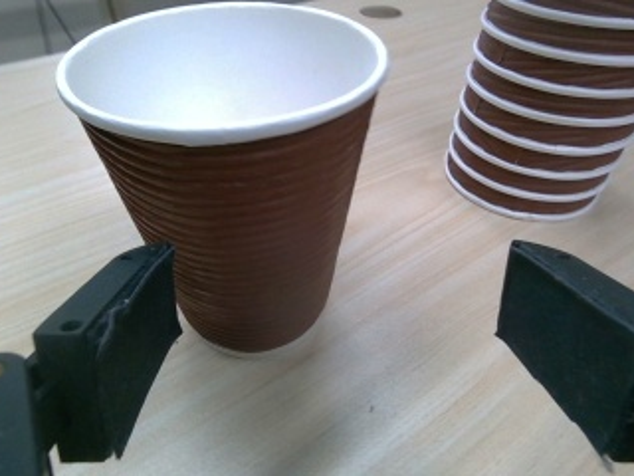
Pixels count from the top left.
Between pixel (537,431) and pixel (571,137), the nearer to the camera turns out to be pixel (537,431).
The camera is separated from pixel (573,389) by 77 millimeters.
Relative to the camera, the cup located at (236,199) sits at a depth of 109 millimeters.
